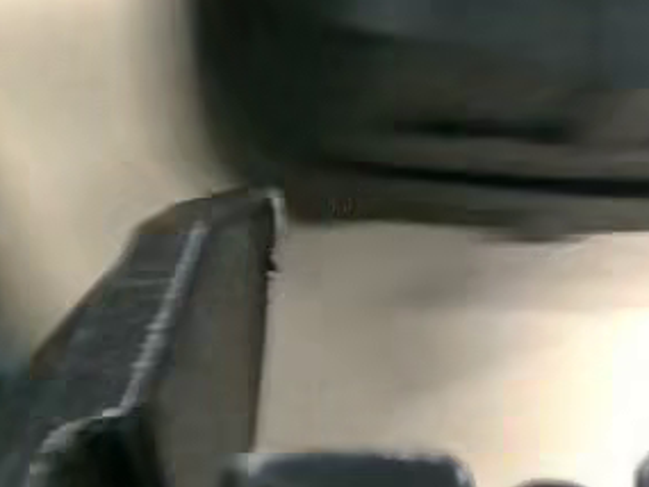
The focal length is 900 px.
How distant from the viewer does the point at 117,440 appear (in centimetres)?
6.4

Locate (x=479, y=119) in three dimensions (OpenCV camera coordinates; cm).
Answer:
(2.1, -1.7, 11.9)

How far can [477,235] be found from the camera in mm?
151

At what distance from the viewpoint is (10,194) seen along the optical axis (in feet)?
0.49

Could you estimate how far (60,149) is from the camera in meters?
0.15

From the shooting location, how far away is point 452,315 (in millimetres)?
144

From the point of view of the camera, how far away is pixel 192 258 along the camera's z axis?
0.08m

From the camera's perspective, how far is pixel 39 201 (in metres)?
0.15

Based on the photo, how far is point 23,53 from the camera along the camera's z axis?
0.519 ft

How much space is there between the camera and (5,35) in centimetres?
15.9

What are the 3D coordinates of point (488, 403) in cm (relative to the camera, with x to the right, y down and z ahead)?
(2.6, 2.5, 14.0)
